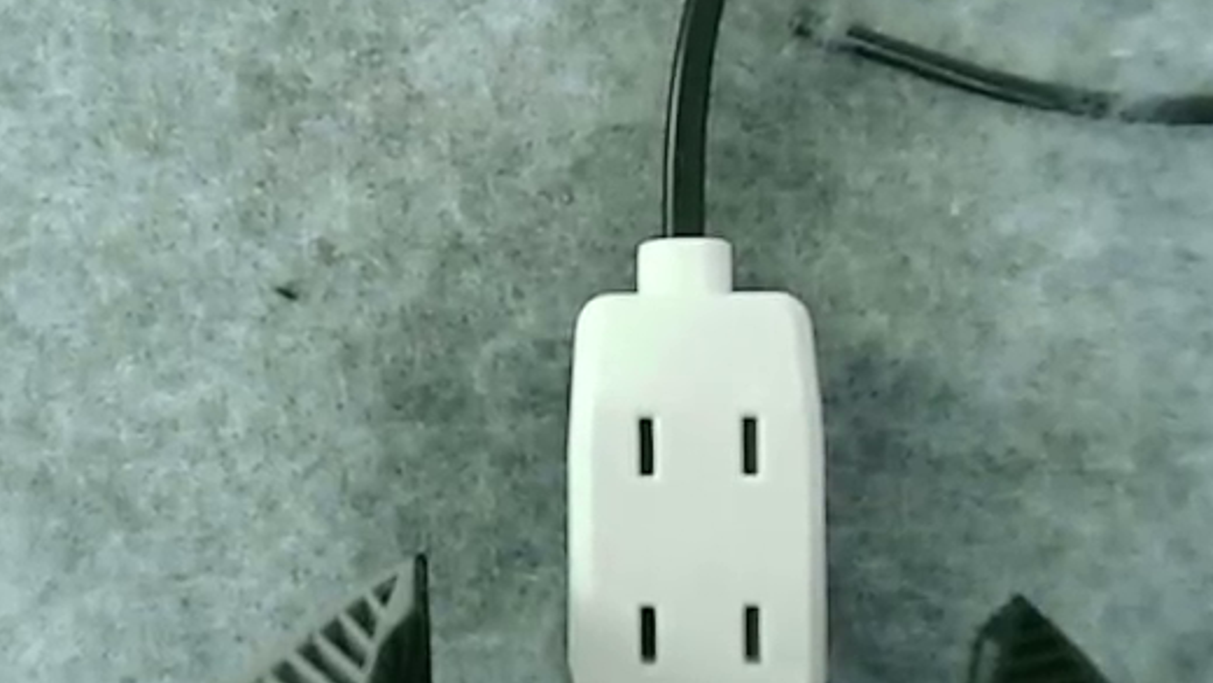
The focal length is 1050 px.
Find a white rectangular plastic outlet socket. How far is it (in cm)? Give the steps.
Location: (693, 437)
Edges: (570, 475), (822, 475)
Span in pixels = 822 - 570 = 252 px
Physical span ~ 2.7 cm
Depth = focal length * physical span / span in pixels = 1050 * 2.7 / 252 = 11.2 cm
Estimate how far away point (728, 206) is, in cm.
14.2
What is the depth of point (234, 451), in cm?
14.4
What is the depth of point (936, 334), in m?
0.141
